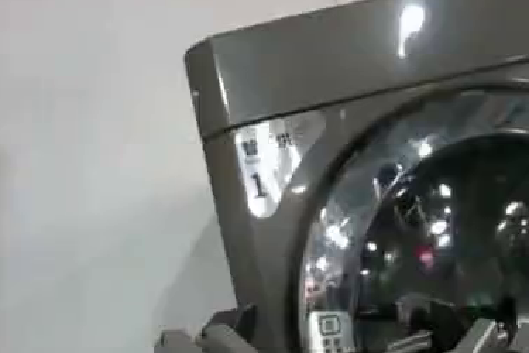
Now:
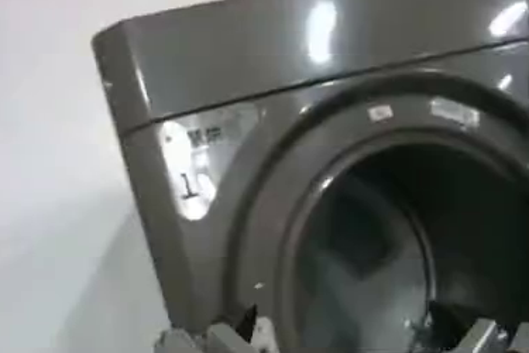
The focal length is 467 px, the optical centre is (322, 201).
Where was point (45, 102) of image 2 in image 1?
[153, 103]
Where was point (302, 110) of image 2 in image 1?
[373, 117]
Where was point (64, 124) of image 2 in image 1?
[167, 124]
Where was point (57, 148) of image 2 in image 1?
[160, 145]
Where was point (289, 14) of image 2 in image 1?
[363, 25]
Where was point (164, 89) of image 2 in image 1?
[247, 97]
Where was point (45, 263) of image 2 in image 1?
[146, 248]
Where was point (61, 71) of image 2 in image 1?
[167, 75]
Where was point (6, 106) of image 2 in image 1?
[121, 107]
